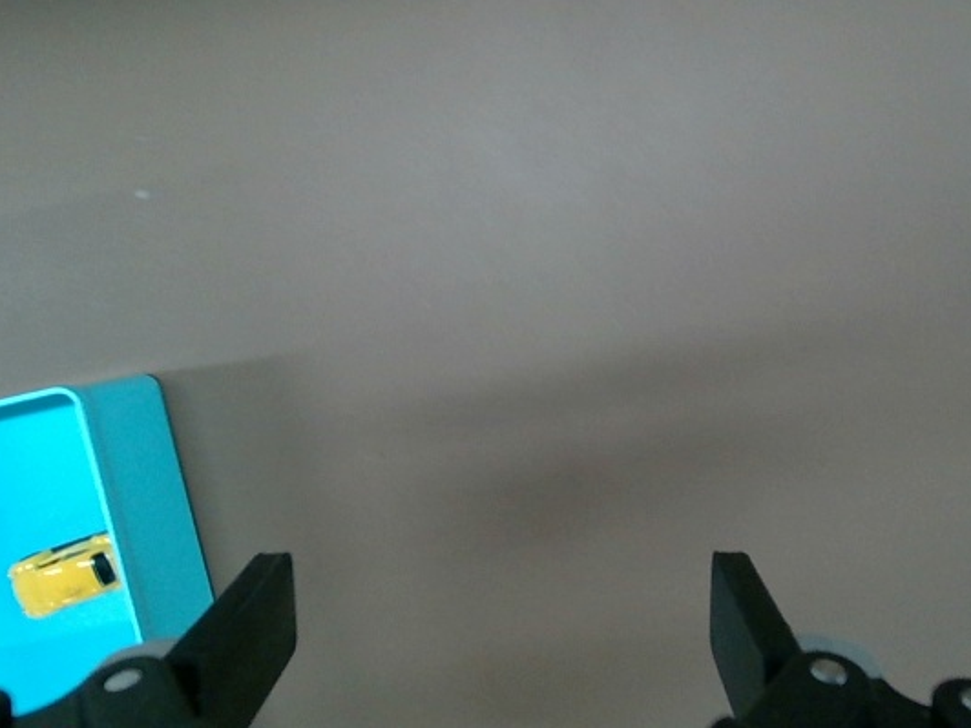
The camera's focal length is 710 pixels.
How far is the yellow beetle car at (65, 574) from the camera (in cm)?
55.1
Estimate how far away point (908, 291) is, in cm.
52.5
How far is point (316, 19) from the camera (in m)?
0.517
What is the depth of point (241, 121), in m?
0.528
